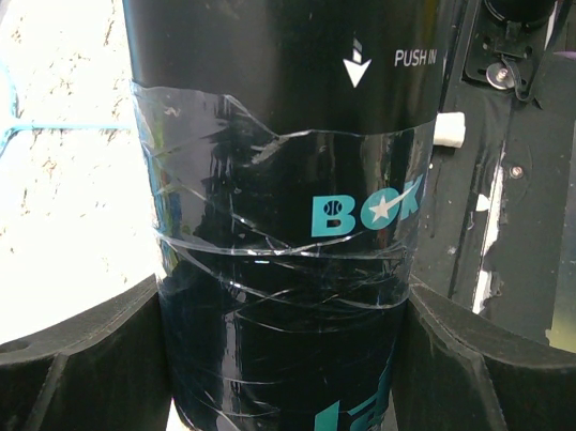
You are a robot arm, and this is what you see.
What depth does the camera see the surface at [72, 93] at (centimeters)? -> About 41.0 centimeters
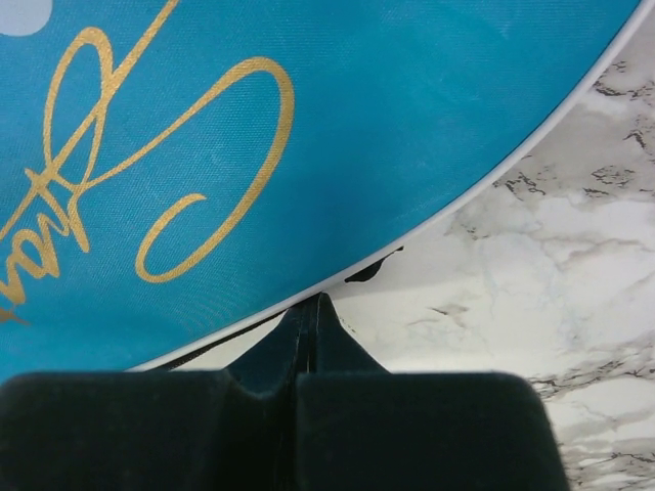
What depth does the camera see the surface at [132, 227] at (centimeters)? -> About 11.9 centimeters
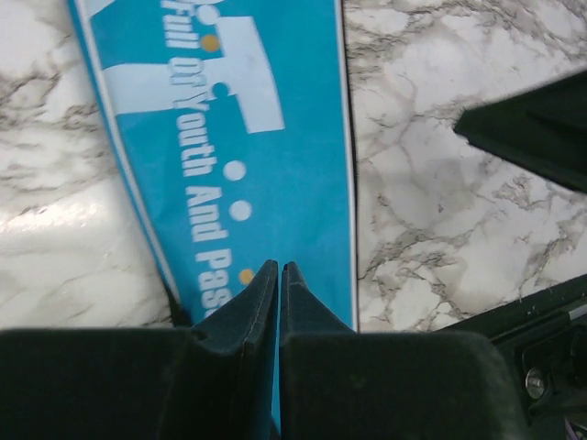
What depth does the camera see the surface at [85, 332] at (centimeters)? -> About 3.5 centimeters
